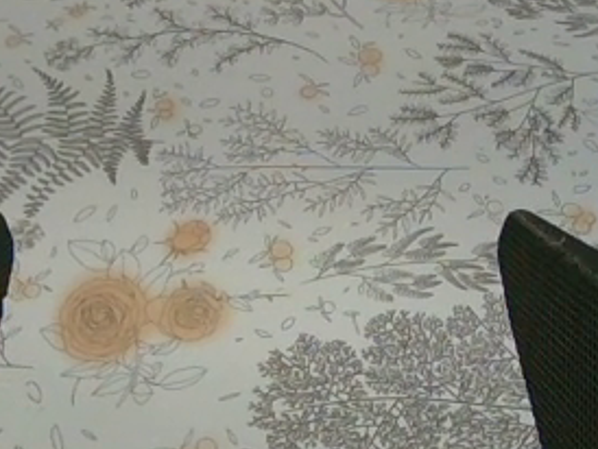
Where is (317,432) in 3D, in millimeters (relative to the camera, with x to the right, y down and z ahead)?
(7, 86, 371)

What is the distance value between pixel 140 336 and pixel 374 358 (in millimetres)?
105

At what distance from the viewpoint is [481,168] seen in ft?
1.424

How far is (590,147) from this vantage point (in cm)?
43.9

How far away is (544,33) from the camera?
478 mm

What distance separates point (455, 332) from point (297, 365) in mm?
71

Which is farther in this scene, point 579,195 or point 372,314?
point 579,195

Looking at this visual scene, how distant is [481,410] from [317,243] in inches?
4.12

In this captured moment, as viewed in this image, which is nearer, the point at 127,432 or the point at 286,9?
the point at 127,432

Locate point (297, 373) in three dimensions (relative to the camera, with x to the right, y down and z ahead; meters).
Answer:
(-0.001, 0.064, 0.383)

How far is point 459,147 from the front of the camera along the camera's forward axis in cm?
44.1

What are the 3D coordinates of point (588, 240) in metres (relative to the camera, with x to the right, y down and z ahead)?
(0.136, 0.007, 0.413)

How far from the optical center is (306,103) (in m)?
0.457

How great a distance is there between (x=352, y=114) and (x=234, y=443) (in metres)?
0.180

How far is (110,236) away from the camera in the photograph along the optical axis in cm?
41.9

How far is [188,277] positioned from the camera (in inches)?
16.01

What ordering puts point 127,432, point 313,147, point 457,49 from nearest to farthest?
point 127,432, point 313,147, point 457,49

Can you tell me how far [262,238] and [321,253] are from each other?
0.096 feet

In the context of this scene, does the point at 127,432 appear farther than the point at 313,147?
No

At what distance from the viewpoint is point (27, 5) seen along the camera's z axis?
0.498 m

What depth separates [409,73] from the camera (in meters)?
0.466

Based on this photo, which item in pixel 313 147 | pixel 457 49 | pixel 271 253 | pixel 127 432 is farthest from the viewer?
pixel 457 49

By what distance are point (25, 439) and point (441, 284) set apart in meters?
0.195
